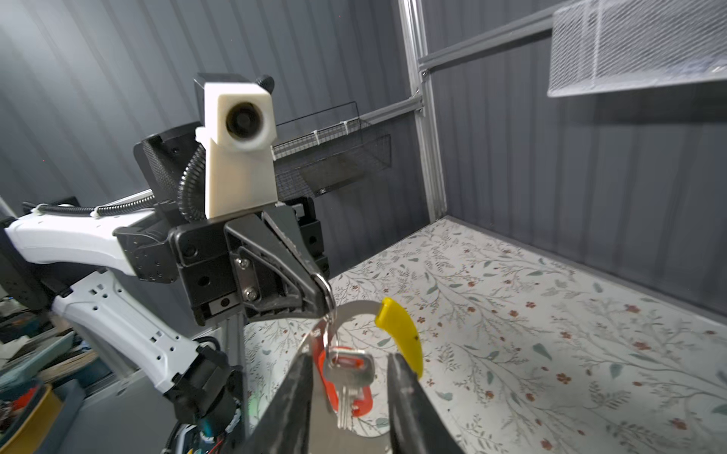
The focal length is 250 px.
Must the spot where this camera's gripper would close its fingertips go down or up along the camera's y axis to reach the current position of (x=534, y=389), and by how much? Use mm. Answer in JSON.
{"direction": "down", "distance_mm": 185}

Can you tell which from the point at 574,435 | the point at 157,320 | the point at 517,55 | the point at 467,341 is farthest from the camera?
the point at 517,55

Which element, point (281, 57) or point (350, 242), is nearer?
point (281, 57)

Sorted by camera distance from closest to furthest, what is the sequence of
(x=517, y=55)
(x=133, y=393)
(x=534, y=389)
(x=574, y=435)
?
(x=574, y=435) → (x=534, y=389) → (x=517, y=55) → (x=133, y=393)

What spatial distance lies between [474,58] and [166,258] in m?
0.736

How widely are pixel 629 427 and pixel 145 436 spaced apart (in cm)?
77.7

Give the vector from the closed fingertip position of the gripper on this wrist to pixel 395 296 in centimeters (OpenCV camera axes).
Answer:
(11.2, 12.3, 53.2)

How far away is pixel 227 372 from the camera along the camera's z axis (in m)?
0.441

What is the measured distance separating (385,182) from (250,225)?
0.722 meters

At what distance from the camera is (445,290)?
600mm

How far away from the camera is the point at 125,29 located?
0.505 m

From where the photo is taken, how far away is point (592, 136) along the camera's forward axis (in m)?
0.475

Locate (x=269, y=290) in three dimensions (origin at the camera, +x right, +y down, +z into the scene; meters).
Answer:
(-0.053, 0.043, 0.167)

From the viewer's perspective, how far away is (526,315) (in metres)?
0.486

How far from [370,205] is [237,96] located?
2.353ft

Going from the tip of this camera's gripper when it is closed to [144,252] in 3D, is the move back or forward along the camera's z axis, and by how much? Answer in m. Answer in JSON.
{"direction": "forward", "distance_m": 0.162}

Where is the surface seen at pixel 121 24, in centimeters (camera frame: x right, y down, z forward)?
(-45.0, -36.6, 50.2)

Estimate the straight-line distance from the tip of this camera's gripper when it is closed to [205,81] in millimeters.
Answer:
151

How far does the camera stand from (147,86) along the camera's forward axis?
1.774 ft

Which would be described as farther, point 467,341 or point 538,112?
point 538,112

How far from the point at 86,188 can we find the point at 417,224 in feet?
2.986

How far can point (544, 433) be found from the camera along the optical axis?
0.336 meters

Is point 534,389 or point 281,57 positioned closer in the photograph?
point 534,389

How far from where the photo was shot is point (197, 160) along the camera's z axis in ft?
0.671

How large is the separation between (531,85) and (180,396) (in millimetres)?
836

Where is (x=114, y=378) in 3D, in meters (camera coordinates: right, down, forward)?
(-0.604, 0.378, 0.651)

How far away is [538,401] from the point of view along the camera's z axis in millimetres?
368
